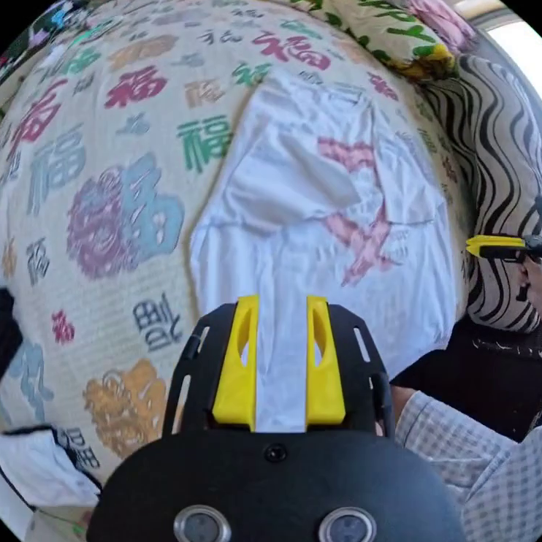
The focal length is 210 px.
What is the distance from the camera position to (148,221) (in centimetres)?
23.3

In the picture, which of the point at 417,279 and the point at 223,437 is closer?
the point at 223,437

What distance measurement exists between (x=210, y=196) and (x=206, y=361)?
0.229m

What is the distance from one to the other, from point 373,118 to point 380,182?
0.181 metres

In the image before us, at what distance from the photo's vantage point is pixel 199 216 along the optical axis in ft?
0.821

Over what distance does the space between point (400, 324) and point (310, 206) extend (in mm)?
263

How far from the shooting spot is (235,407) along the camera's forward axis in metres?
0.059

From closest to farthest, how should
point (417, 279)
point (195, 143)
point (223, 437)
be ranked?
point (223, 437)
point (195, 143)
point (417, 279)

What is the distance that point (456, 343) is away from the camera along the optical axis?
46.4 centimetres

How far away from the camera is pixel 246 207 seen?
10.40 inches

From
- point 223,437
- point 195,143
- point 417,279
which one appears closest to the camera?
point 223,437

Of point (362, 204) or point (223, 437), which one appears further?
point (362, 204)

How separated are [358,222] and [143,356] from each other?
0.365 metres

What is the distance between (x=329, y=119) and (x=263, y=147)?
15.8 cm

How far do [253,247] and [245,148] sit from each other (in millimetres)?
147

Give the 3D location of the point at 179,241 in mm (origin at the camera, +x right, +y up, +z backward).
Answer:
(-114, 38, -242)

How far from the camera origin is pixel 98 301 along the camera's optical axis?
0.687 feet

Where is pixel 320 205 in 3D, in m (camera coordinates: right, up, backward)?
(0.071, 0.097, -0.291)

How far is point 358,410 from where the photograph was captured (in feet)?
0.182

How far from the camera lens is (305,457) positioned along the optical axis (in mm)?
39

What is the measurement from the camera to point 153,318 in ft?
0.747

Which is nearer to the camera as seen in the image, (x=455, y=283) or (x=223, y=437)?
(x=223, y=437)

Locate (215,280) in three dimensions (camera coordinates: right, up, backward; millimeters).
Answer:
(-68, -11, -248)
